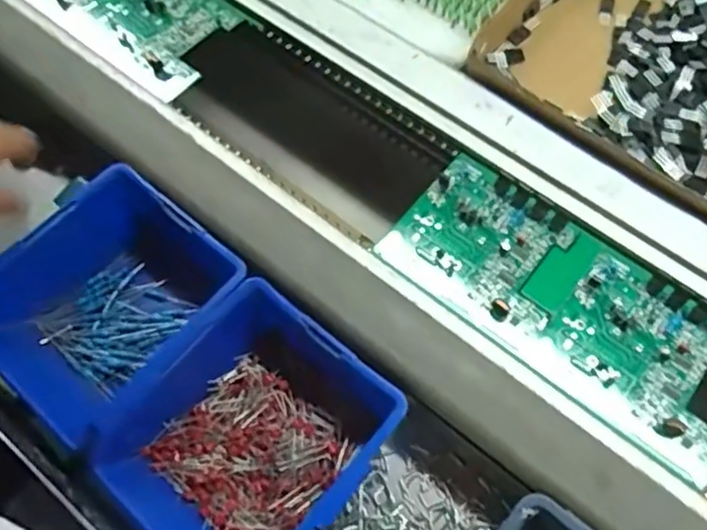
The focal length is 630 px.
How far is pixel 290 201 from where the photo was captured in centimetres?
40.9

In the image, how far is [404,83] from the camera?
0.443 metres

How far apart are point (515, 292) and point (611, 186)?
0.097 m

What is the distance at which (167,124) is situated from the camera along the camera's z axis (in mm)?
433

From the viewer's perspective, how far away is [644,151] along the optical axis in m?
0.398

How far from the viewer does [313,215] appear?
0.403m

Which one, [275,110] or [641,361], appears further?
[275,110]

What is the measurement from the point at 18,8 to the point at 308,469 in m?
0.404

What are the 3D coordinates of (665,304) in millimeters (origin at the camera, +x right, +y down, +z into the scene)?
(186, 24, 368)

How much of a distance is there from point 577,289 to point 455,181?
0.103 m

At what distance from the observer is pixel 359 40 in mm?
466

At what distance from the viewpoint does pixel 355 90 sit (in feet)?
1.489

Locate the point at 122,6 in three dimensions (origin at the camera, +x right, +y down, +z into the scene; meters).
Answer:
(-0.179, -0.202, 0.497)

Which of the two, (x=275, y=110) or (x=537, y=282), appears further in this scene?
(x=275, y=110)

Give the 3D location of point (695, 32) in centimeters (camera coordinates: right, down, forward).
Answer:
(24.4, -16.5, 42.6)

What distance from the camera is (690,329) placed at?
14.25 inches

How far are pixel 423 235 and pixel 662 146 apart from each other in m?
0.171

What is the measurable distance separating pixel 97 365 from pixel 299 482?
0.495 feet

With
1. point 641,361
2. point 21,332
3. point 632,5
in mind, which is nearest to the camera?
point 641,361

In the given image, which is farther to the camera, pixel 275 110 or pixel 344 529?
pixel 275 110

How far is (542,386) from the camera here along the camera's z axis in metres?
0.346

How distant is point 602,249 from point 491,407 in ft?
0.425

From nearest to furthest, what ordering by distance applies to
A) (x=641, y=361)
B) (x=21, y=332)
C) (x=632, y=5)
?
(x=641, y=361) → (x=21, y=332) → (x=632, y=5)
